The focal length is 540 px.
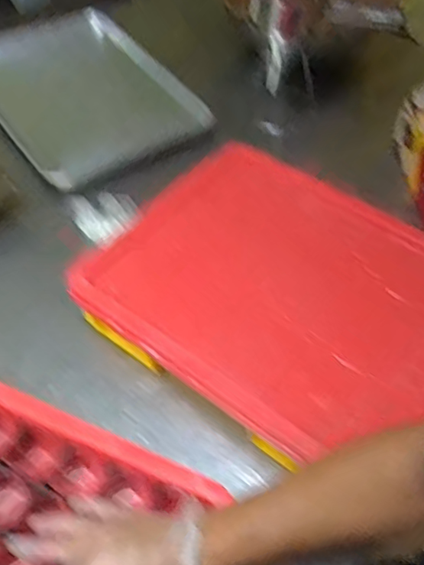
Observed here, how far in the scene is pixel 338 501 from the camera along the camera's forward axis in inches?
16.89

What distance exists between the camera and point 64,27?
52.13 inches

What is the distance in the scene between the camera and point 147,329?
63.2 centimetres

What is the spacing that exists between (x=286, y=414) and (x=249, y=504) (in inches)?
4.81

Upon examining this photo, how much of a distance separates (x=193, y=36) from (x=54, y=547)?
1.368 metres

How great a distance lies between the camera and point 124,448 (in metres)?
0.554

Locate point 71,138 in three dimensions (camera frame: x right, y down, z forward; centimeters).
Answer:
(-24.1, -24.7, 97.5)

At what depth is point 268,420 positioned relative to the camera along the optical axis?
1.823 ft

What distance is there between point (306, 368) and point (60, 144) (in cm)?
62.1

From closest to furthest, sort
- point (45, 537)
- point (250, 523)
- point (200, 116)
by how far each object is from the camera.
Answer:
point (250, 523)
point (45, 537)
point (200, 116)

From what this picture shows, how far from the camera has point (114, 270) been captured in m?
0.704

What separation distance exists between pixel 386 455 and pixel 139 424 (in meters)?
0.327

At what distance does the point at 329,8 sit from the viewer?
36.57 inches

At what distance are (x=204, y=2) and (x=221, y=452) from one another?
1.172 m

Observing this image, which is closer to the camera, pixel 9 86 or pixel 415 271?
pixel 415 271

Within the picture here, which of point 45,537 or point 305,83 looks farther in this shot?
point 305,83

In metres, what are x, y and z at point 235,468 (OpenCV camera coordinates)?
(0.028, 0.220, 0.616)

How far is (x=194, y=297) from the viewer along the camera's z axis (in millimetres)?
667

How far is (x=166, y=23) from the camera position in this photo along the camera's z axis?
157.0 cm

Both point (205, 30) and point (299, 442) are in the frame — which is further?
point (205, 30)

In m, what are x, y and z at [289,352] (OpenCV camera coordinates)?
(0.091, 0.081, 0.613)

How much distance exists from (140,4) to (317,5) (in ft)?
2.729

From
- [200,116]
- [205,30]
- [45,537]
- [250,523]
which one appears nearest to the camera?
[250,523]
